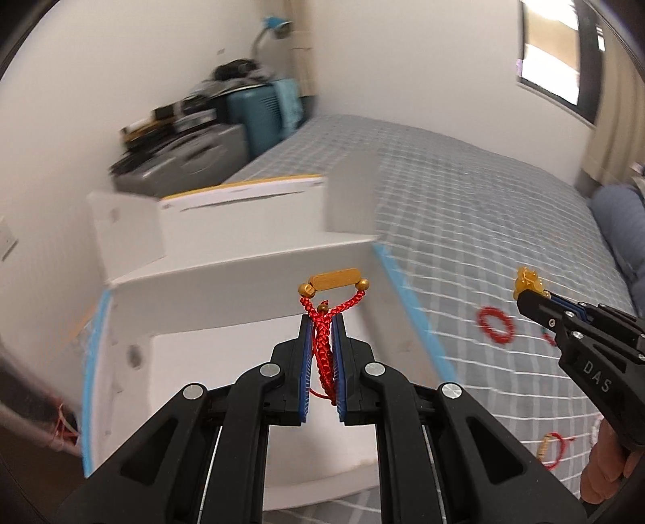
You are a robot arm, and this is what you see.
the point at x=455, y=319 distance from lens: 13.2 inches
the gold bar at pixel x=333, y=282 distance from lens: 4.9 inches
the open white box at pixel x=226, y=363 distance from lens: 11.3 inches
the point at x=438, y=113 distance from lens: 34.7 inches
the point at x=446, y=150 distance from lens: 33.0 inches
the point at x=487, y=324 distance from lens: 12.8 inches
